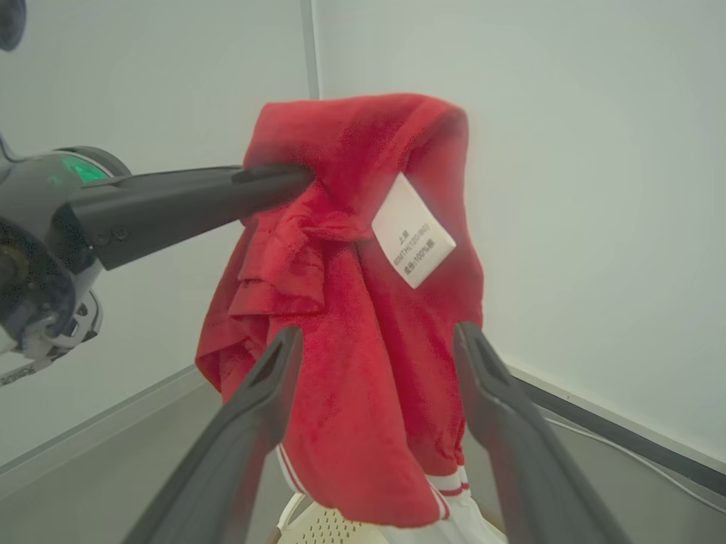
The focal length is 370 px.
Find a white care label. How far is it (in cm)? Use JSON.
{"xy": [418, 244], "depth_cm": 12.4}
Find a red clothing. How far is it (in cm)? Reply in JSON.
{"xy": [374, 433], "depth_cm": 12.2}
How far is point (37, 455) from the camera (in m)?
0.575
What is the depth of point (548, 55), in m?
0.547
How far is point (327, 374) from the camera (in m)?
0.133
